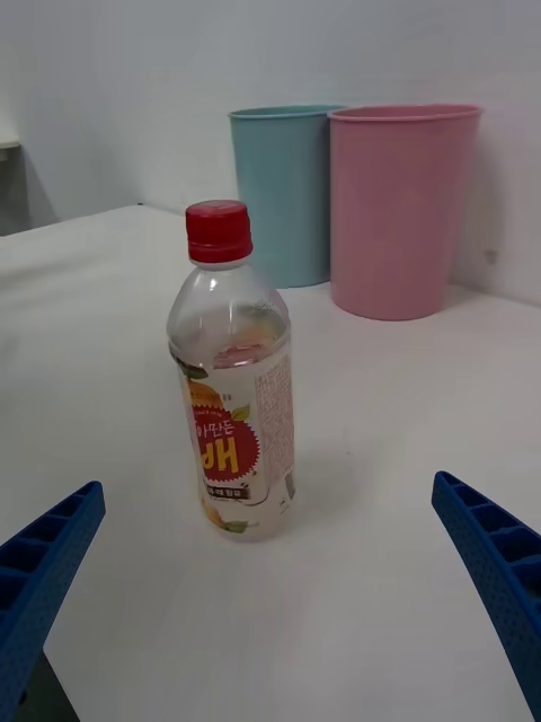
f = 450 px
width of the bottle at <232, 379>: 6.1cm
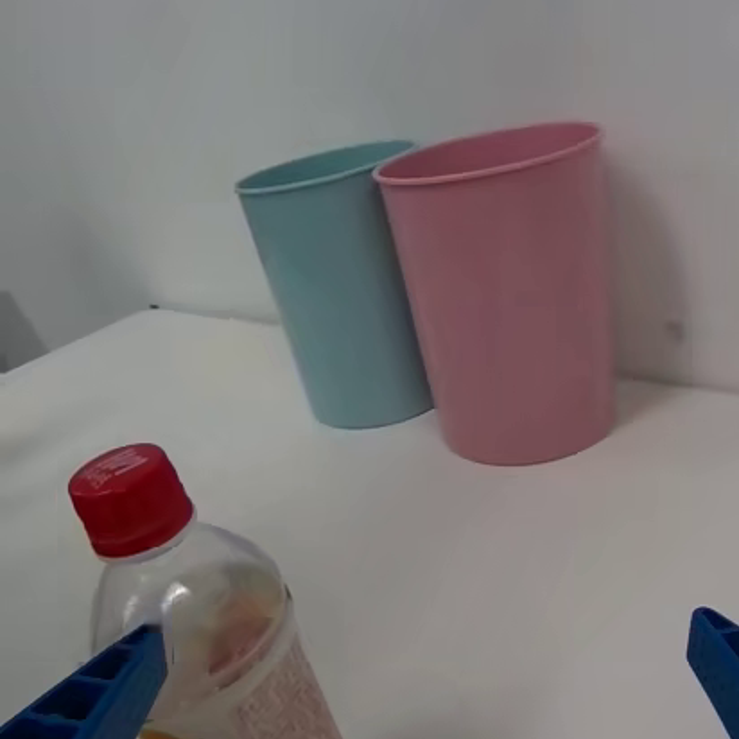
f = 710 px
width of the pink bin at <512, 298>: 14.8cm
